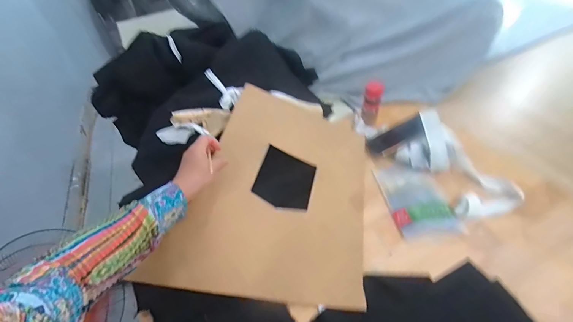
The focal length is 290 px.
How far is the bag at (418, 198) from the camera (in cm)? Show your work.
Opposite edges: (373, 171), (463, 230)
True size ≈ 21.4 cm
Size in the image = √((463 − 373)² + (230 − 171)²) = 108 px
Depth = focal length × true size / size in the image = 290 × 21.4 / 108 = 57.5 cm
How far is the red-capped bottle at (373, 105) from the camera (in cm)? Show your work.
Opposite edges: (377, 80), (366, 124)
True size ≈ 11.3 cm
Size in the image = √((377 − 366)² + (124 − 80)²) = 45 px
Depth = focal length × true size / size in the image = 290 × 11.3 / 45 = 72.8 cm
